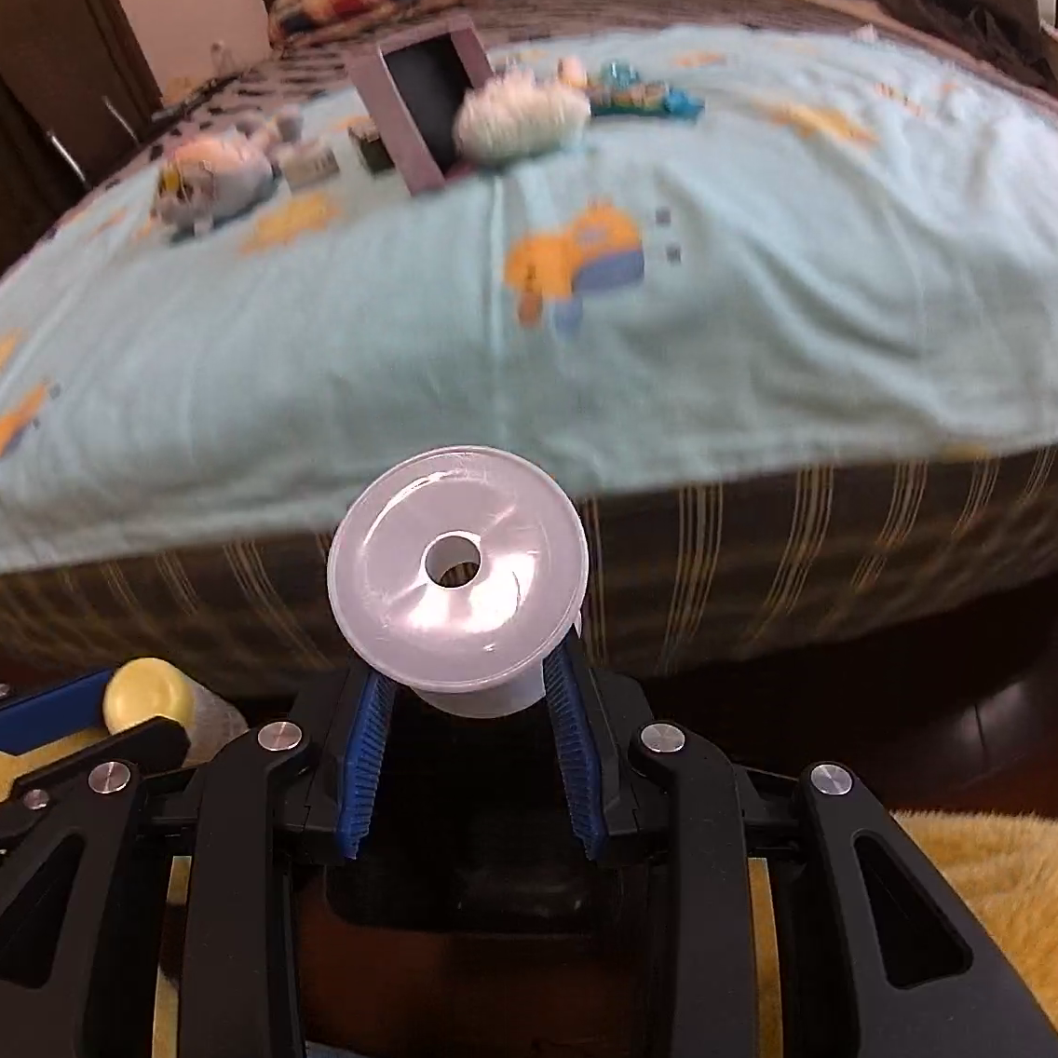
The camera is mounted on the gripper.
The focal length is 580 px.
> Hey, how wide's the white spool at (467, 649), in cm? Answer in a sentence.
The breadth of the white spool at (467, 649) is about 4.7 centimetres.
> I need the actual distance from the purple box at (411, 77) to the light blue cartoon sheet at (876, 253), not the on-screen one. Give it in cm. Answer in a sentence.
Going straight from the purple box at (411, 77) to the light blue cartoon sheet at (876, 253) covers 20.9 centimetres.
> What's the distance to the white spool at (467, 649) from the camera position, in cm? Answer in a sentence.
The white spool at (467, 649) has a depth from the camera of 9.5 centimetres.
> Of the light blue cartoon sheet at (876, 253) and the purple box at (411, 77), which has the smaller depth? Answer in a sentence.
Between the purple box at (411, 77) and the light blue cartoon sheet at (876, 253), the nearer to the camera turns out to be the light blue cartoon sheet.
